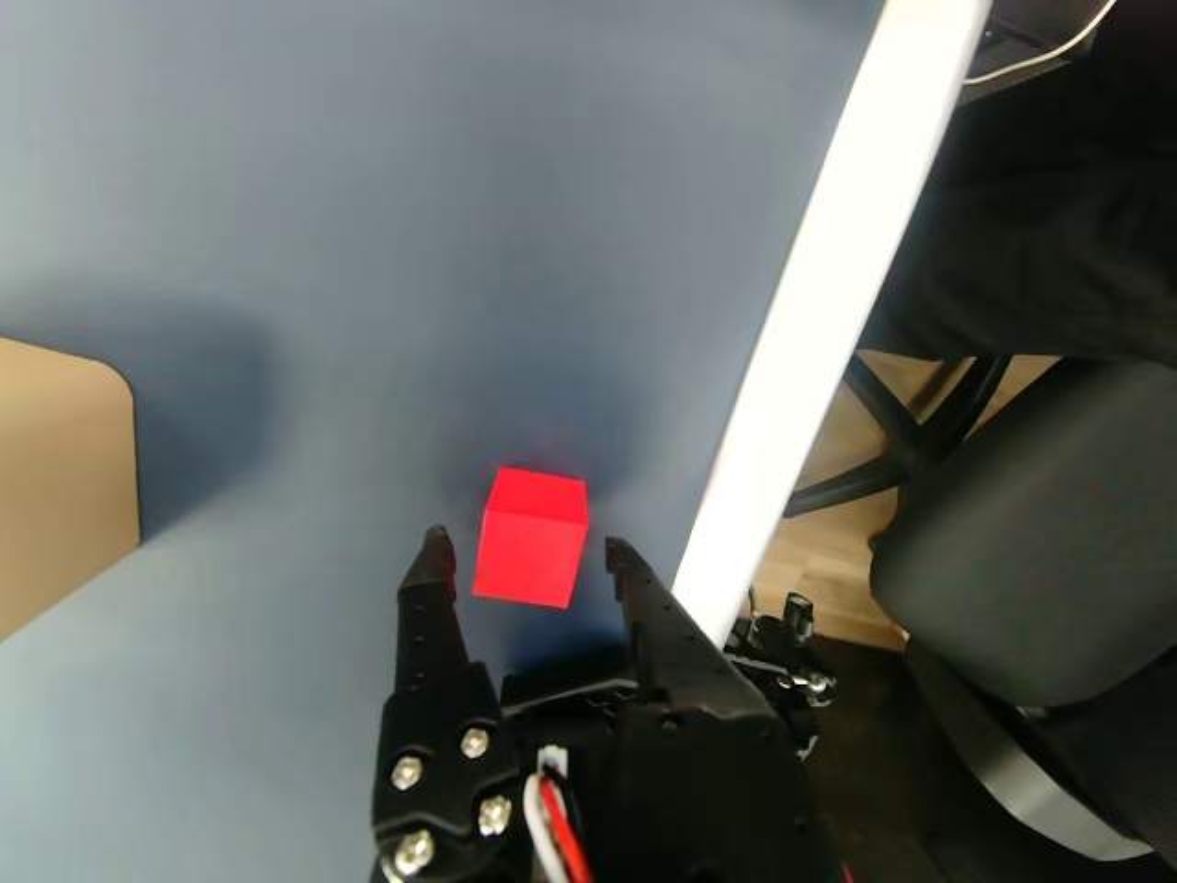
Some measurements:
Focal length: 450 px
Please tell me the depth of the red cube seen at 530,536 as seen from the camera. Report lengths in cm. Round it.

14cm

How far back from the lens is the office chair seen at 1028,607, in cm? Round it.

39cm

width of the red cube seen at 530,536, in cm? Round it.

3cm

